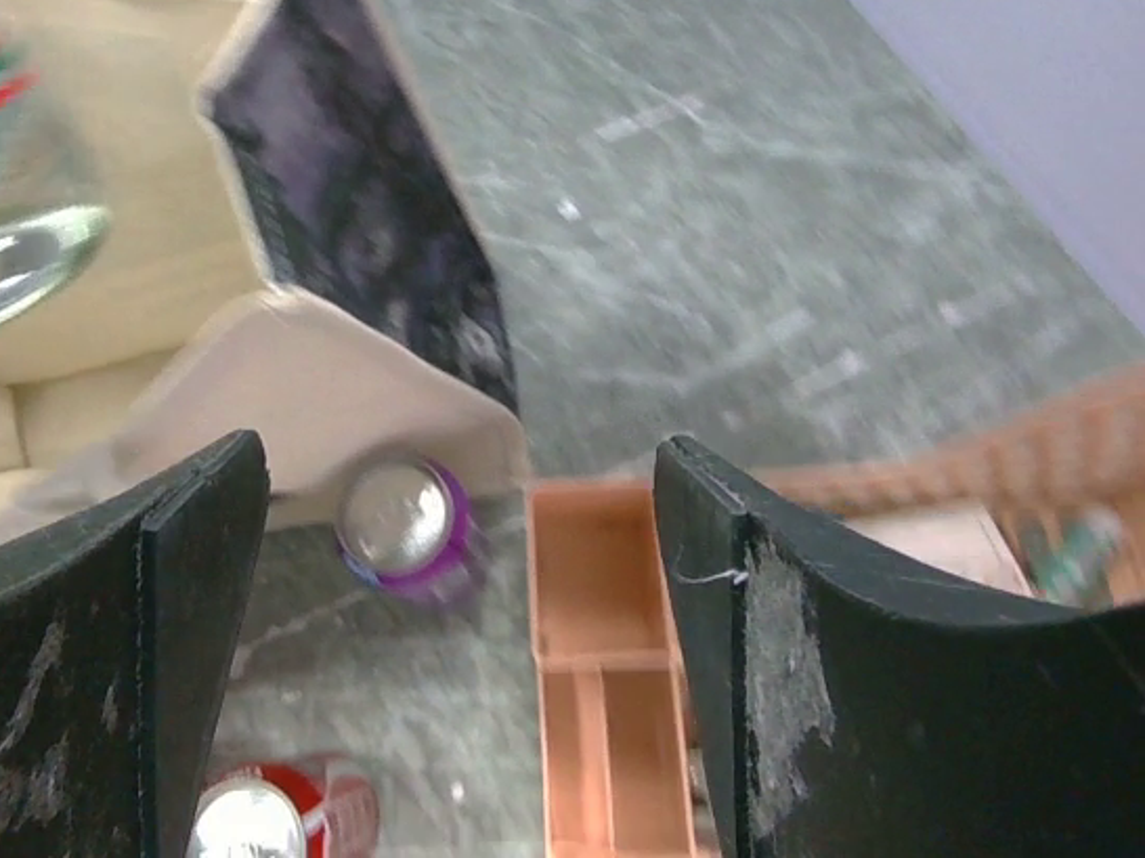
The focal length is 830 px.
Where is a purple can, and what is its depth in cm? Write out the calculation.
Pixel: (407, 533)
Edge pixels: (396, 596), (433, 463)
Size in the image = sqrt((433 - 396)^2 + (596 - 463)^2) = 138 px
Actual size: about 6.3 cm
Distance from the camera = focal length * actual size / size in the image = 830 * 6.3 / 138 = 37.9 cm
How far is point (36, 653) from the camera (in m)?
0.070
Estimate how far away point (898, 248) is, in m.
0.532
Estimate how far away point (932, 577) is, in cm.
8.3
